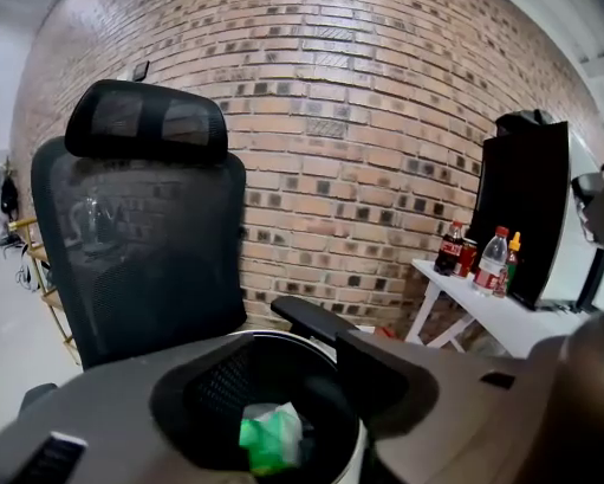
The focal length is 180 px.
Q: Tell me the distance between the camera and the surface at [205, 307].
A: The surface at [205, 307] sits about 0.422 m away.
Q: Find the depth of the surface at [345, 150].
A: Looks like 0.503 m.
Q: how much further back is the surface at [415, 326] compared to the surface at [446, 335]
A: 0.090 m farther.
